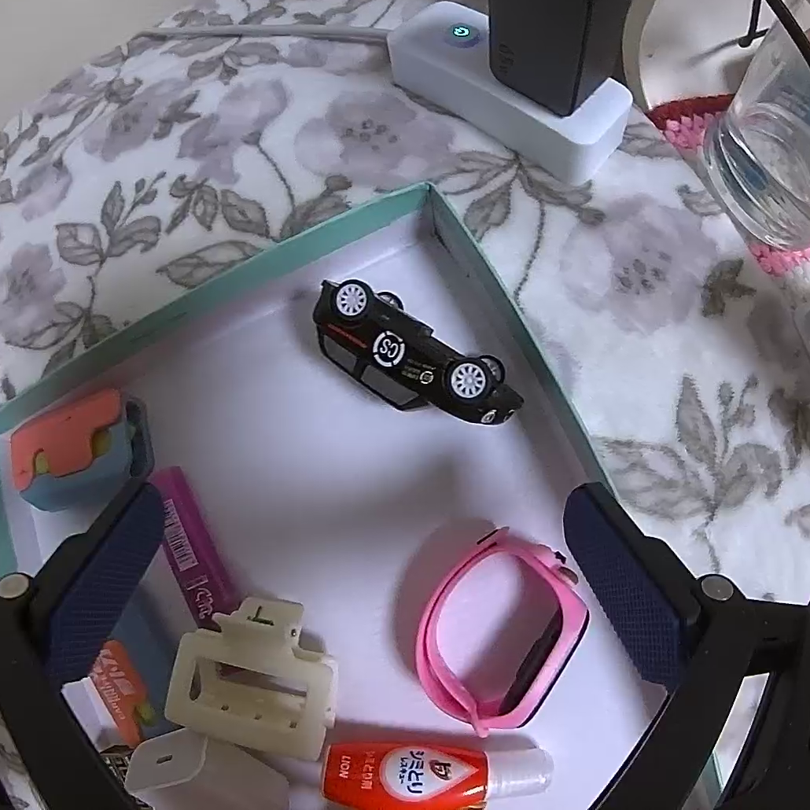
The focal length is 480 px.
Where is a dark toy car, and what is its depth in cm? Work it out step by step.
Pixel: (366, 332)
Edge pixels: (317, 303), (506, 420)
Size in pixels = √((506 - 317)² + (420 - 303)²) = 222 px
Physical size ≈ 6.9 cm
Distance from the camera = focal length × physical size / size in pixels = 480 × 6.9 / 222 = 14.9 cm
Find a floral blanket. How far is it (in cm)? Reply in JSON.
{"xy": [165, 162], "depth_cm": 23.7}
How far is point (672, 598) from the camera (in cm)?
6.0
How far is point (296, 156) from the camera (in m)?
0.22
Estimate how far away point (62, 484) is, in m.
0.16
